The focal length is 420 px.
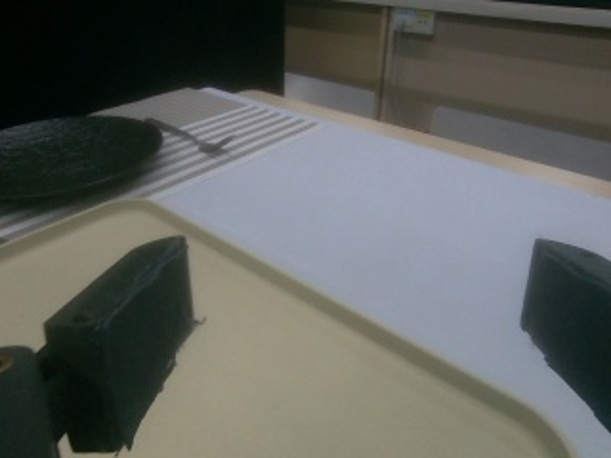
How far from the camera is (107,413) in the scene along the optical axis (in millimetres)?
65

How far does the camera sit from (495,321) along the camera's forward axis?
268 millimetres

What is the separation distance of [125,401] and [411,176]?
405 millimetres

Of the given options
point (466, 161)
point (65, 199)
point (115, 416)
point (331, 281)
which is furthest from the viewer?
point (466, 161)

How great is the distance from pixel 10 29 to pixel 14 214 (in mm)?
441

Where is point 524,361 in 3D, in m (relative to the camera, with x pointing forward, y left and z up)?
(0.241, -0.130, -0.079)

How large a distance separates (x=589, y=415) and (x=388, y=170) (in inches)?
11.48

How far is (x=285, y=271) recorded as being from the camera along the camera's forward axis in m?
0.293

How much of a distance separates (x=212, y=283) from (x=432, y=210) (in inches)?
8.29

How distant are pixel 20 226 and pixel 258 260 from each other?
220 mm

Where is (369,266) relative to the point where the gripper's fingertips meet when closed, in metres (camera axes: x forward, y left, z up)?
(0.205, -0.037, -0.022)

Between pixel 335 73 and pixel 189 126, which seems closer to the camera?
pixel 189 126

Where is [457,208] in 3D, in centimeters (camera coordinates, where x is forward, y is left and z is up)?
(38.5, -14.3, 1.9)

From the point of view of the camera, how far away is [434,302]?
0.284 m

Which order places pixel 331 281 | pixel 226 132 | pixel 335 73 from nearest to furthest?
1. pixel 331 281
2. pixel 226 132
3. pixel 335 73

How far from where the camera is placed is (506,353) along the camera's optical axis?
24.7 cm

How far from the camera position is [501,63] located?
4.398 feet

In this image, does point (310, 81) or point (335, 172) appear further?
point (310, 81)

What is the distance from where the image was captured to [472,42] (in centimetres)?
135.9

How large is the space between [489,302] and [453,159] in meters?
0.236

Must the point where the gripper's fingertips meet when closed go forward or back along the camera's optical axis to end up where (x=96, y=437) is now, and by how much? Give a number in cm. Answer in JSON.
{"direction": "back", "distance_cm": 4.7}

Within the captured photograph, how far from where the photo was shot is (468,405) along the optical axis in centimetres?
21.4

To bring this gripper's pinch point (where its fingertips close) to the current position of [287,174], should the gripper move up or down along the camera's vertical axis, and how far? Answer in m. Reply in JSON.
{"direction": "up", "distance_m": 0.064}

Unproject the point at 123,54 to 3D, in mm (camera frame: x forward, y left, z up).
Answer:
(805, 350, 337)

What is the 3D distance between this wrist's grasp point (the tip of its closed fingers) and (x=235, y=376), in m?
0.150

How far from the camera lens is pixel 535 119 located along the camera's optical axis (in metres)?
1.366

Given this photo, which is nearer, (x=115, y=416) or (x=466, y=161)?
(x=115, y=416)
